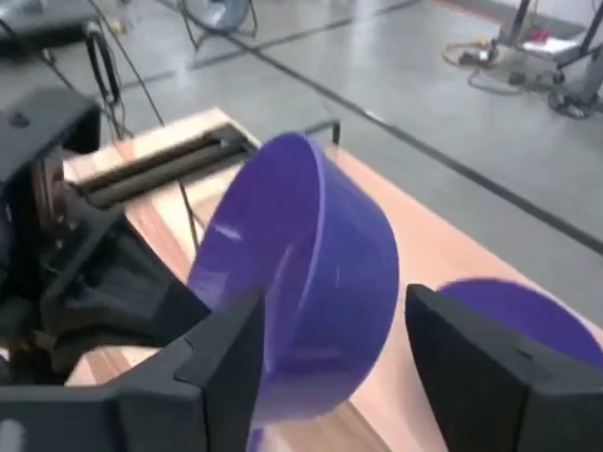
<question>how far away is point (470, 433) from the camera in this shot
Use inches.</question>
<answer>2.9in or so.</answer>
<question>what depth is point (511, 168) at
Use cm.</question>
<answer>About 225.2cm.</answer>
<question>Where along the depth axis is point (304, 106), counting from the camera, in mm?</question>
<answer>That's 2919mm.</answer>
